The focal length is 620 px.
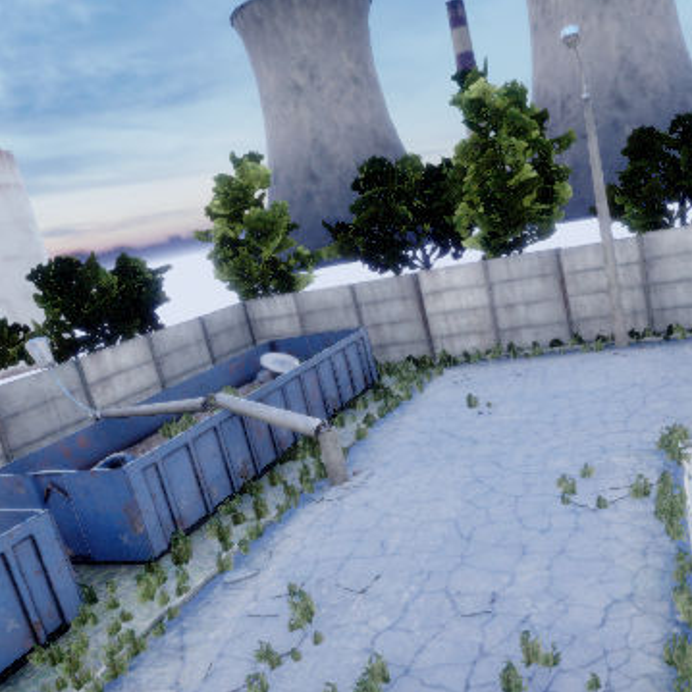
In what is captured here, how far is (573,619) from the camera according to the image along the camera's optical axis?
860cm

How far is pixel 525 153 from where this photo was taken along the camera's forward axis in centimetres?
2247

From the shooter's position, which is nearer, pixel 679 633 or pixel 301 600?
pixel 679 633

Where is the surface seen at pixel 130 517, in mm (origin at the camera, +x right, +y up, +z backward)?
(-4356, -3572, -13845)

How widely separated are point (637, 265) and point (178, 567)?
17185mm

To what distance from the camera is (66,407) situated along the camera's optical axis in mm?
21000

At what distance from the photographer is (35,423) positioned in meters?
20.1

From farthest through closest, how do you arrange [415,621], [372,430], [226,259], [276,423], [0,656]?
[226,259] → [372,430] → [276,423] → [0,656] → [415,621]

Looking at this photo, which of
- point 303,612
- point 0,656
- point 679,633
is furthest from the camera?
point 0,656

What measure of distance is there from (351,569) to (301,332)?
1723 centimetres

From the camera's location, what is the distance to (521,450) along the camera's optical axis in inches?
578

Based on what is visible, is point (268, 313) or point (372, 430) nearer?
point (372, 430)

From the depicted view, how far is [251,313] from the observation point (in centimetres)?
2904

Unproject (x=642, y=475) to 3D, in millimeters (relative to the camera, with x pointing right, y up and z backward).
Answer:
(5653, -2454, -10978)

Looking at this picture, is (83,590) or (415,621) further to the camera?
(83,590)

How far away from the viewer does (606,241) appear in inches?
781

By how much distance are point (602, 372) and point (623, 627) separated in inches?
461

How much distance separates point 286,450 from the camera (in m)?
18.4

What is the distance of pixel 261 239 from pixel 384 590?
71.8 ft

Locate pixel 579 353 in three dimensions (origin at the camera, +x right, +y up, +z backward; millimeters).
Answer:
(8494, -273, -21250)

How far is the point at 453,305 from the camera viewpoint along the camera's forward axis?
2444 centimetres

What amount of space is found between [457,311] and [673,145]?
35.7 feet

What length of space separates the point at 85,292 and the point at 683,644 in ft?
83.2
